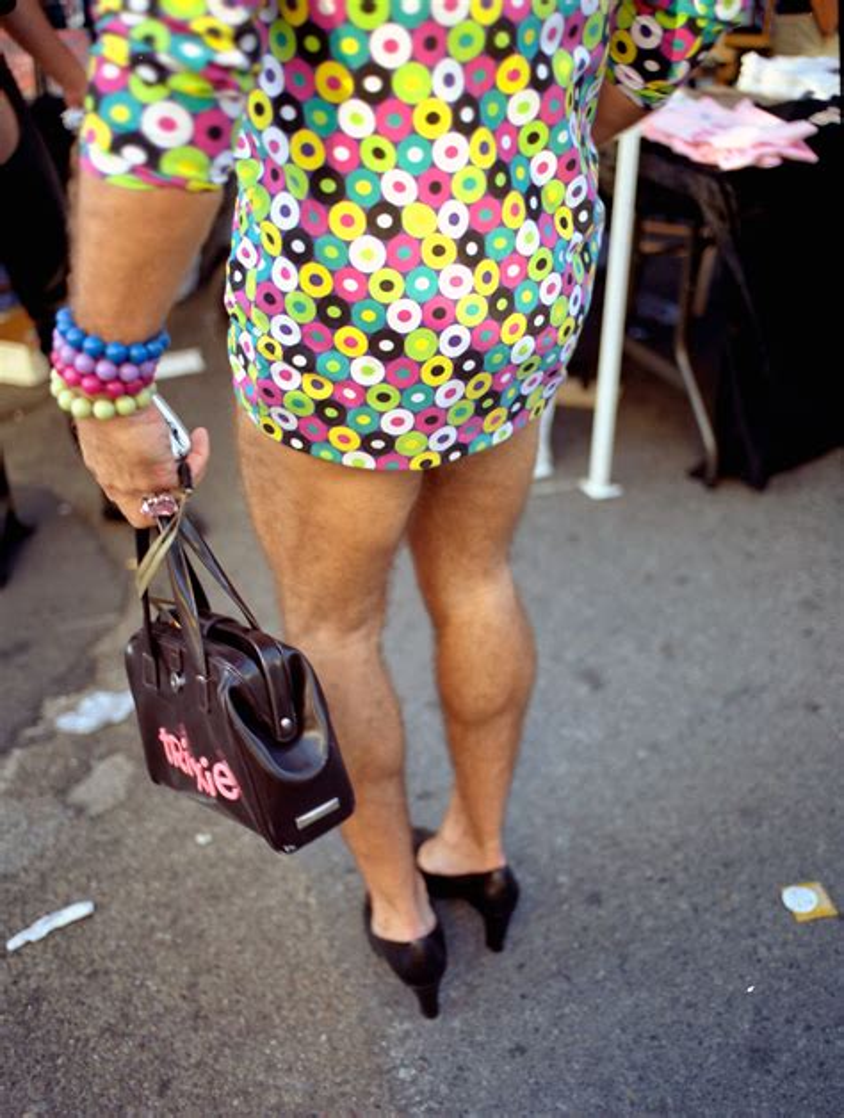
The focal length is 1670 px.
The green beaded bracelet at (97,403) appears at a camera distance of 1368 mm.
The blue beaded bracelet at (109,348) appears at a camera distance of 1346 mm.
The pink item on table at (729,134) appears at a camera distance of 2504 mm.
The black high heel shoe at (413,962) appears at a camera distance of 1788 mm.
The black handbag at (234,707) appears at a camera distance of 1453 mm.
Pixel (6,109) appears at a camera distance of 2360 mm.
